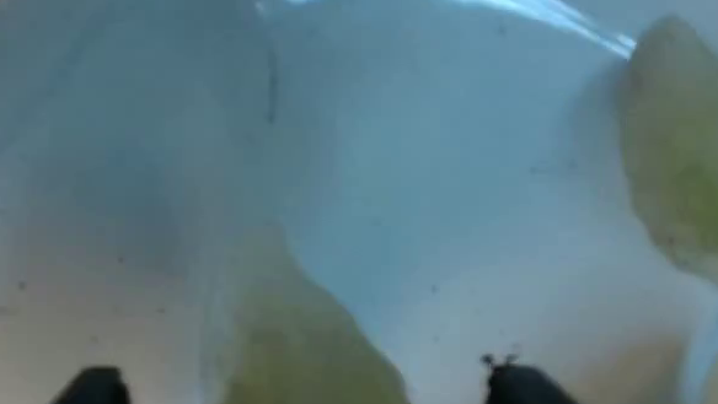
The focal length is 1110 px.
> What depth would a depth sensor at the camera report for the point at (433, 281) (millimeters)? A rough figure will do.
151mm.
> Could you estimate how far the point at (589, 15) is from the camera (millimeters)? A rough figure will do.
155mm.
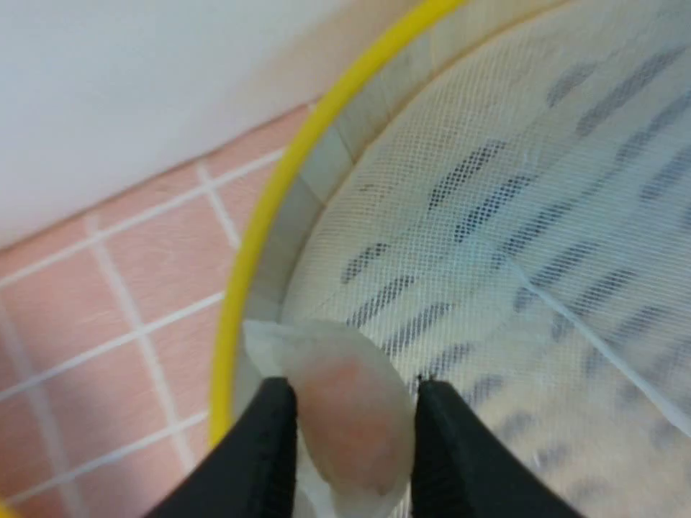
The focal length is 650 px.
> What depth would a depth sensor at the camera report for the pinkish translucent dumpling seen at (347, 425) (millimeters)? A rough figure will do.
117mm.
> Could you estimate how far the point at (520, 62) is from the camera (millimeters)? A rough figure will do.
169mm.
